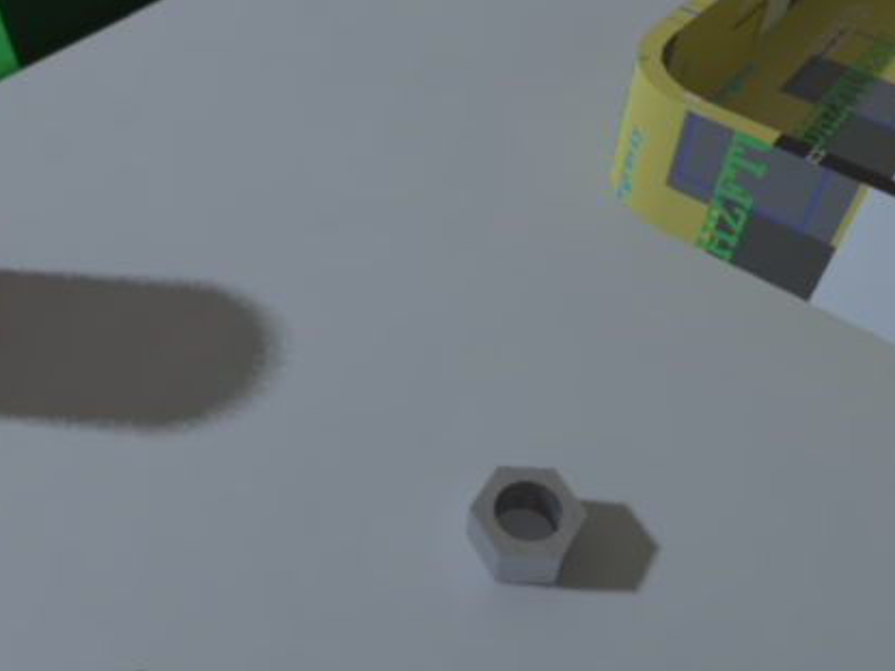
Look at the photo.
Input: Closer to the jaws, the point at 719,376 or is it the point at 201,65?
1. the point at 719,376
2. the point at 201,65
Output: 1.
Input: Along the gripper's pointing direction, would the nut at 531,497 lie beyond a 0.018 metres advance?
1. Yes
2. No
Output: 1.
